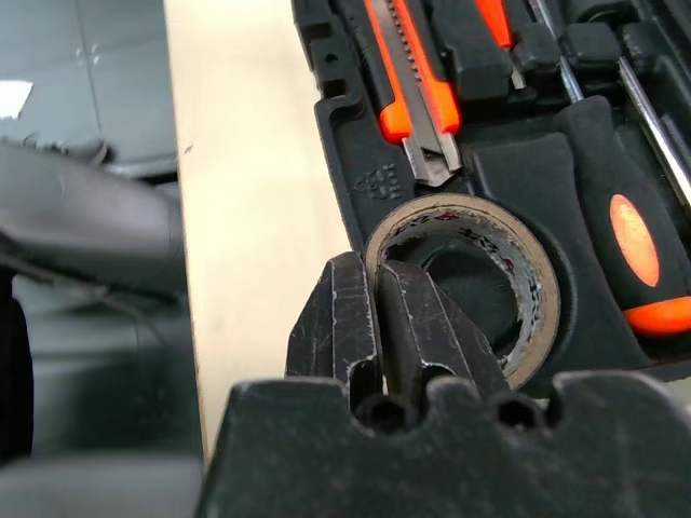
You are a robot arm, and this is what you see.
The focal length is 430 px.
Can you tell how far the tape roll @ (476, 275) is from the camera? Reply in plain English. Depth: 13.6 centimeters.
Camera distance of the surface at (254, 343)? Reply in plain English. 14.6 centimeters or so.
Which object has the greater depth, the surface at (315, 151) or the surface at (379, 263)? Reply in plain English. The more distant is the surface at (315, 151).
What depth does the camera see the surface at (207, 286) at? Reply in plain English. About 15.3 centimeters from the camera.
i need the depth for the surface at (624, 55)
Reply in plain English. About 16.4 centimeters.
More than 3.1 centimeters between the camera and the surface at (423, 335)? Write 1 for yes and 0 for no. 1
